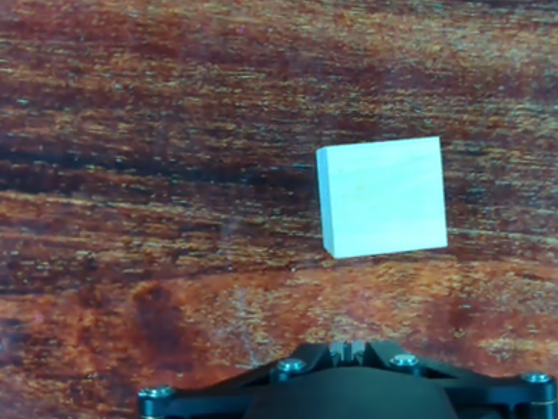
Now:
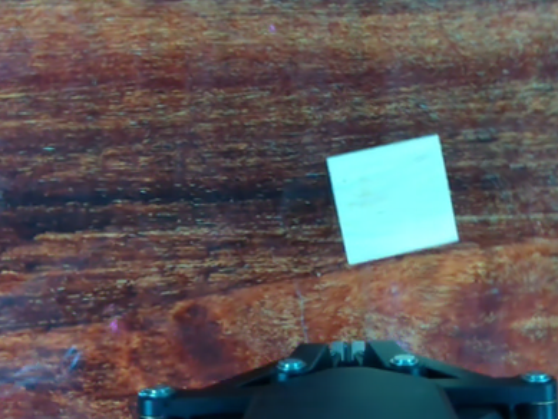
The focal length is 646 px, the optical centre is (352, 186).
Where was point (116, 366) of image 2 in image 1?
[64, 344]
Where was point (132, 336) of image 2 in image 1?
[86, 313]
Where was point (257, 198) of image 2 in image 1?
[239, 183]
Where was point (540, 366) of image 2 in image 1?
hidden
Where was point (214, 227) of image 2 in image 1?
[190, 207]
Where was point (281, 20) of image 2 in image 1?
[287, 4]
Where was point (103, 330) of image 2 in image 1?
[55, 303]
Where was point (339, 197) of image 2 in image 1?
[328, 189]
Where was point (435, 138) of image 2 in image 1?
[436, 140]
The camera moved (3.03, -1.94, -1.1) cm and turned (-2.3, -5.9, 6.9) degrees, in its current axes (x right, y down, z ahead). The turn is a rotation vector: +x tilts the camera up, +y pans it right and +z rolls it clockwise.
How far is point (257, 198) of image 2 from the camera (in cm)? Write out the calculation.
Same point in image 1: (239, 183)
Lens distortion: small
With the camera's turn undone = (239, 183) rotated by (2.3, 5.9, -6.9) degrees = (305, 167)
Shift in x = 305 - 257 = 48 px
Pixels from centre = 305 - 352 = -47 px
Depth = (focal length * move right - pixels from centre * move ahead) / shift = (646 * 3.03 - (-47) * (-1.1)) / 48 = (1957.38 - 51.7) / 48 = 1905.68 / 48 = 39.7 cm
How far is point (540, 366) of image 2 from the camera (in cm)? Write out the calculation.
Same point in image 1: hidden, so can't triangulate
Depth ~ 41.6 cm
